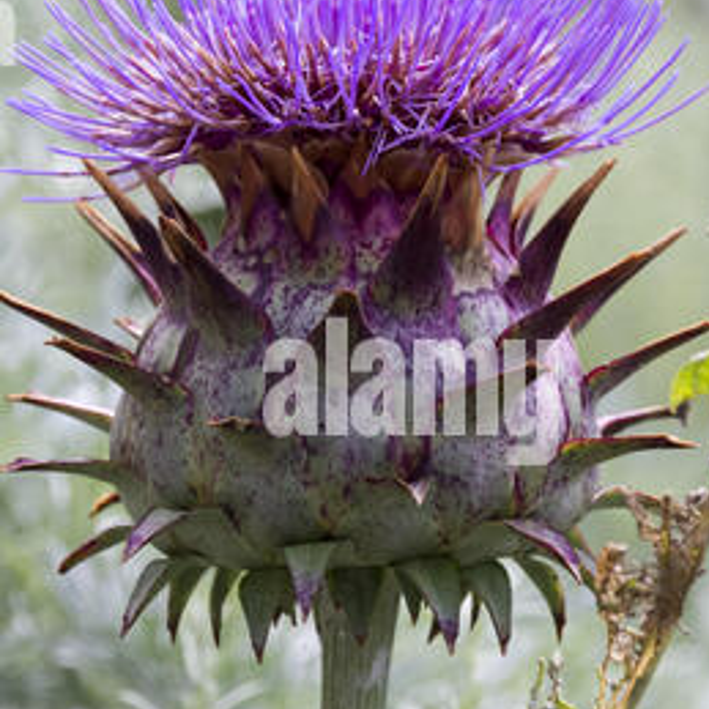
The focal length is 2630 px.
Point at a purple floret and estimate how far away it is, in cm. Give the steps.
Position in the image: (354, 64)
Edges: (26, 64), (682, 47)
Size in pixels = sqrt((682 - 26)^2 + (64 - 47)^2) = 656 px
True size ≈ 8.0 cm
Distance from the camera = focal length * true size / size in pixels = 2630 * 8.0 / 656 = 32.1 cm
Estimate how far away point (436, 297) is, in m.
0.318
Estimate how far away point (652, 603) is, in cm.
31.7
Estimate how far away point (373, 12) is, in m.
0.319
